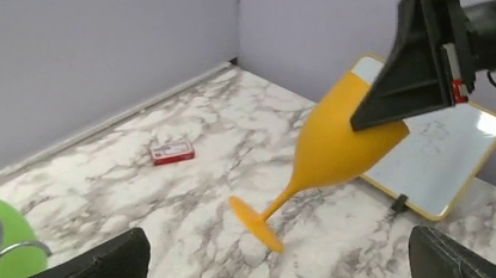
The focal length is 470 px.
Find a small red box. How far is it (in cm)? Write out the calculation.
Location: (173, 152)
Endpoints: (152, 156), (193, 148)
Size in pixels = √((193 - 152)² + (156 - 148)²) = 42 px
Actual size ≈ 7.0 cm
Distance from the camera = focal length · actual size / size in pixels = 470 · 7.0 / 42 = 78.3 cm
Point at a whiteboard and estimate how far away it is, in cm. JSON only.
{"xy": [449, 142], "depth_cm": 76.9}
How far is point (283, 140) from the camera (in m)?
0.88
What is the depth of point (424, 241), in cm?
13.3
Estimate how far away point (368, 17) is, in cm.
88.6
